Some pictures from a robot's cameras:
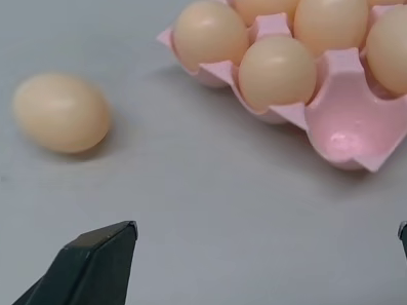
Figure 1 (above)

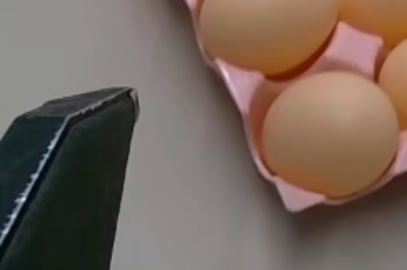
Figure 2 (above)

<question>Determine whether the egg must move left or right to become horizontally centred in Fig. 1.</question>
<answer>left</answer>
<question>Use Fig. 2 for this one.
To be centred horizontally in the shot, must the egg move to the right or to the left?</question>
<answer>left</answer>
